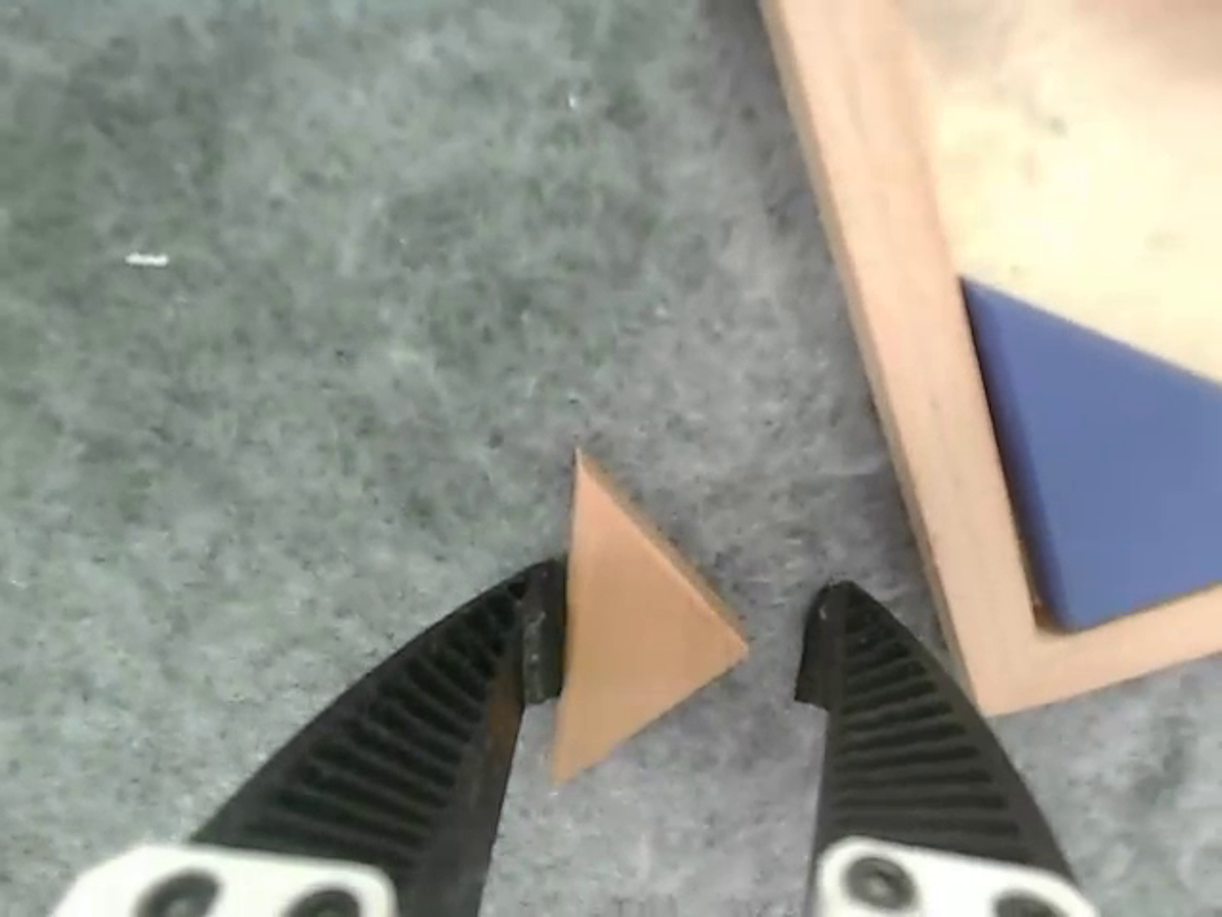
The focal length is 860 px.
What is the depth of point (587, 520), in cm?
10.6
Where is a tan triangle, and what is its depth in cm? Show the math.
Pixel: (627, 633)
Edge pixels: (567, 615), (736, 628)
Size in pixels = √((736 − 567)² + (628 − 615)²) = 169 px
True size ≈ 2.2 cm
Distance = focal length × true size / size in pixels = 860 × 2.2 / 169 = 11.2 cm
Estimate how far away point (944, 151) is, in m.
0.093
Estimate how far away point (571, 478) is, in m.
0.111
